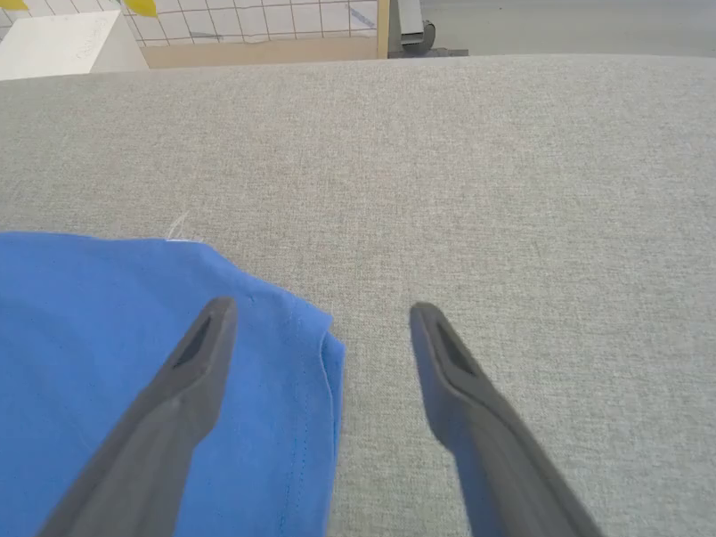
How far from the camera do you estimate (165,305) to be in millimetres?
212

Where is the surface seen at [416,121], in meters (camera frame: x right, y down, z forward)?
(0.037, -0.094, 0.286)

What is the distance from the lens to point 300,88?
12.28 inches

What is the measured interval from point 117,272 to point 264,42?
0.739 m

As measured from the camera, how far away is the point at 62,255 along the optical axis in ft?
0.746

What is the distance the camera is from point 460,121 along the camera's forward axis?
0.938 feet

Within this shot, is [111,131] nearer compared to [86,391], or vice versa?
[86,391]

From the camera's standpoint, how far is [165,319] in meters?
0.209

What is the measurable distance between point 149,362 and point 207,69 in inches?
9.85

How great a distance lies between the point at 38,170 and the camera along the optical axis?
26.6cm

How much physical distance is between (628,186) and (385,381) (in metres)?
0.176

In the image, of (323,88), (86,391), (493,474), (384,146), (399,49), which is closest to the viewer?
(493,474)

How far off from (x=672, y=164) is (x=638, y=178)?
0.026 m

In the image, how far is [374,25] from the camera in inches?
31.18

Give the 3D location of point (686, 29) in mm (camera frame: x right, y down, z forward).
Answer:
(643, -469, 910)

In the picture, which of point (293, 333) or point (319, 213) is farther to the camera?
point (319, 213)

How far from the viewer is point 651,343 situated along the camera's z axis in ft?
0.689

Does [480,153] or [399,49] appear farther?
[399,49]

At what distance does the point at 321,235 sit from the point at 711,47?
102.7 centimetres

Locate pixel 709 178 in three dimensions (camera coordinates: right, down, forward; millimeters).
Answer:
(195, -50, 262)

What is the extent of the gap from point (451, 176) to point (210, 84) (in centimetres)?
19.5

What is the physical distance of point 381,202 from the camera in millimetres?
249

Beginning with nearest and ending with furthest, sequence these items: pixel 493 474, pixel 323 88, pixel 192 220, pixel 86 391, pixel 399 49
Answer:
1. pixel 493 474
2. pixel 86 391
3. pixel 192 220
4. pixel 323 88
5. pixel 399 49
